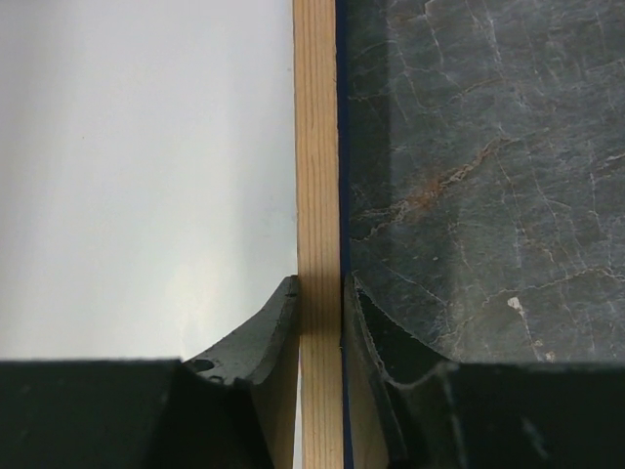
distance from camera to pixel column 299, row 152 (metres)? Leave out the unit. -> 0.138
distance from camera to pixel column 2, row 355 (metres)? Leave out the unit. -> 0.219
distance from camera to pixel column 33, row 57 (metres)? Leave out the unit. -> 0.208
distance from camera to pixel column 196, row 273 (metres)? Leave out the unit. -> 0.193
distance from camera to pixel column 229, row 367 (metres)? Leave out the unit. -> 0.072
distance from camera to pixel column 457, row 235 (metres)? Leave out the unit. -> 0.167
